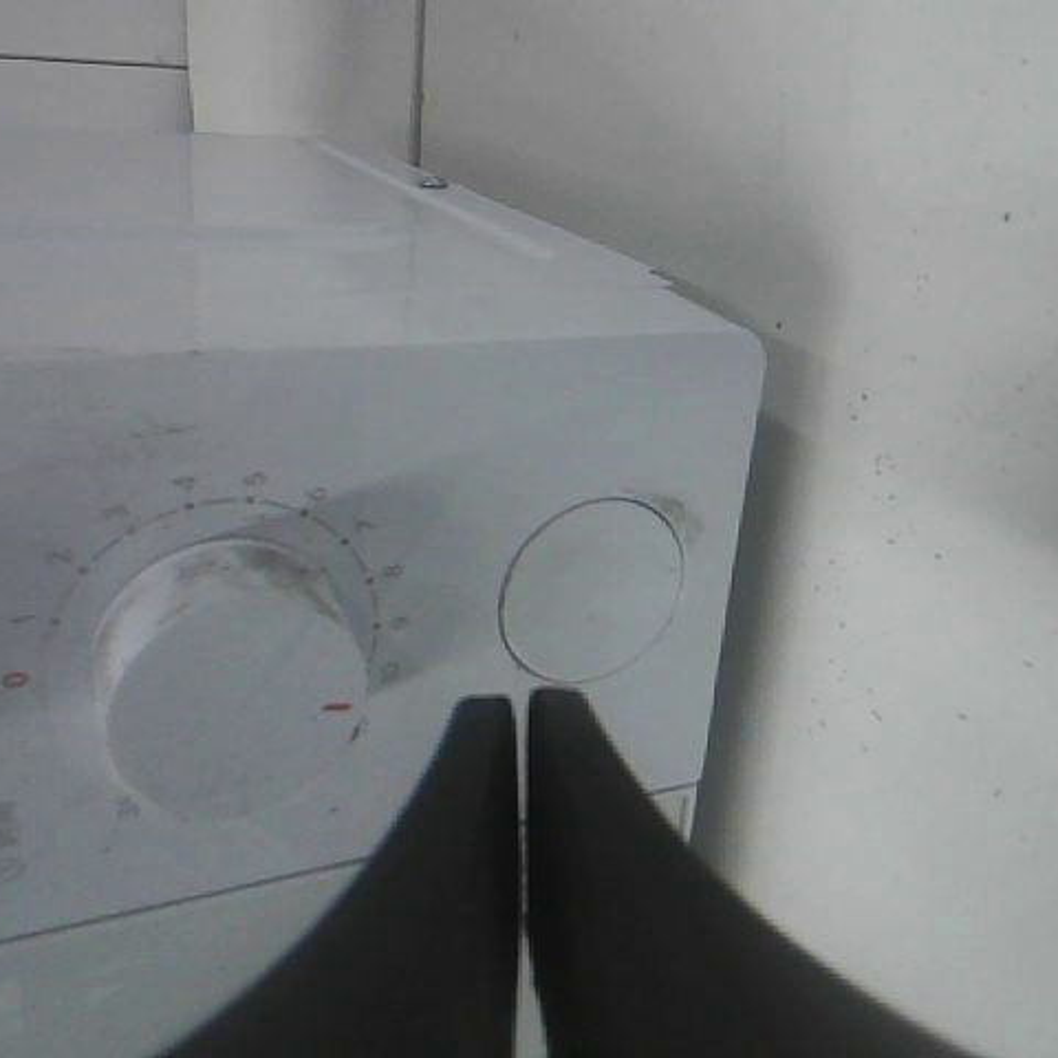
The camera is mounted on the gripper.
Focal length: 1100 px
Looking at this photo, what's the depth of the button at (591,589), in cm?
Its depth is about 18.6cm.
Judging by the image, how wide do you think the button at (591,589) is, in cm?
About 3.5cm, judging by the image.
